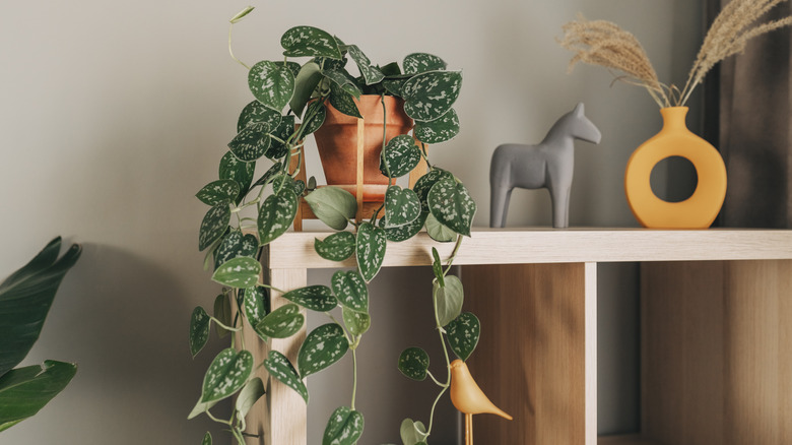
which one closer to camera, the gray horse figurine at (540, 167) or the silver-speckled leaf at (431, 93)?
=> the silver-speckled leaf
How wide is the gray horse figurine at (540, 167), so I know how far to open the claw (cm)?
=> about 13.3 centimeters
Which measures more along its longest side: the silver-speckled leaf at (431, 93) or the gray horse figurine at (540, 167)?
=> the gray horse figurine
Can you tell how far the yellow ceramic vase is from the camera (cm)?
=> about 111.0 centimeters
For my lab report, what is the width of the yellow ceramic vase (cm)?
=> about 14.6 centimeters
